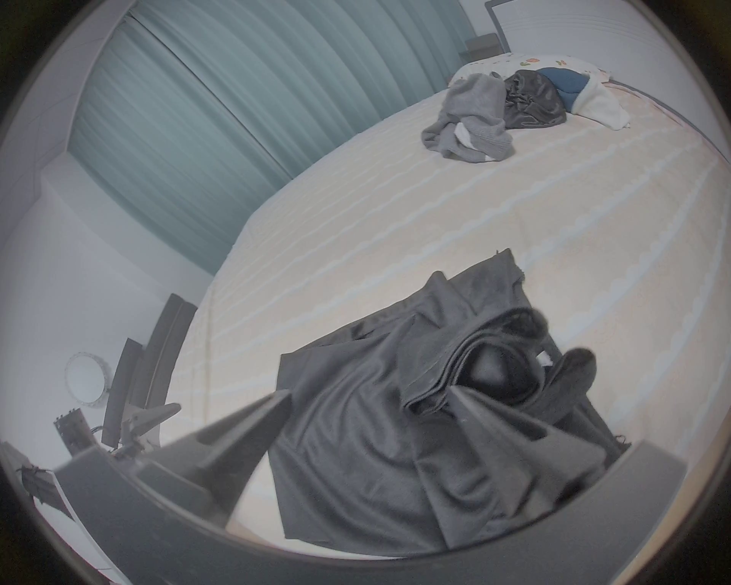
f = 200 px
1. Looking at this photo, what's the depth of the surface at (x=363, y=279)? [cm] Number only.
25.9
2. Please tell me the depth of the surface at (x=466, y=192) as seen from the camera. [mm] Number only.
241
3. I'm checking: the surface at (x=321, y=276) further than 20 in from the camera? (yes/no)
No.
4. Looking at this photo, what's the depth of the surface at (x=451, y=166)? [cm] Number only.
29.2
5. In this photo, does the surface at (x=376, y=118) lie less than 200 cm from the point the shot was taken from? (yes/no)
Yes.
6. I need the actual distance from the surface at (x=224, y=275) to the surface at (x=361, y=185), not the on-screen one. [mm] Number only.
693
